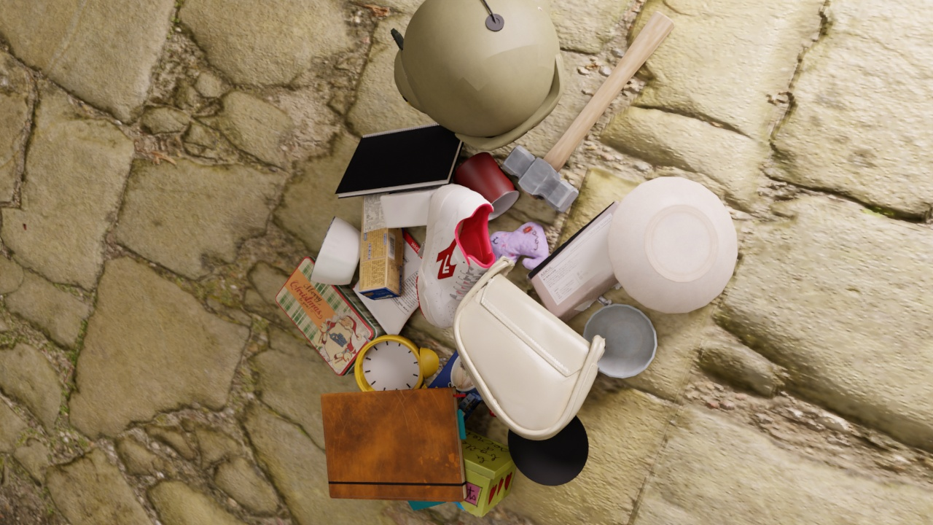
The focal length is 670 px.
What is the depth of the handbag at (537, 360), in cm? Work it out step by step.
Edges: (461, 302), (581, 406)
Actual size ≈ 23.1 cm
Size in pixels = √((581 − 461)² + (406 − 302)²) = 159 px
Depth = focal length × actual size / size in pixels = 670 × 23.1 / 159 = 97.3 cm
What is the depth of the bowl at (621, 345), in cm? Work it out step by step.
Edges: (582, 335), (656, 335)
Actual size ≈ 10.8 cm
Size in pixels = 656 − 582 = 74 px
Depth = focal length × actual size / size in pixels = 670 × 10.8 / 74 = 97.8 cm
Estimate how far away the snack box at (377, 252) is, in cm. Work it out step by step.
Edges: (380, 193), (375, 298)
Actual size ≈ 17.6 cm
Size in pixels = √((380 − 375)² + (298 − 193)²) = 105 px
Depth = focal length × actual size / size in pixels = 670 × 17.6 / 105 = 112.3 cm
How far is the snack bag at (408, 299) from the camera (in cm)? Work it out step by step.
Edges: (420, 246), (365, 305)
Actual size ≈ 13.7 cm
Size in pixels = √((420 − 365)² + (305 − 246)²) = 81 px
Depth = focal length × actual size / size in pixels = 670 × 13.7 / 81 = 113.3 cm
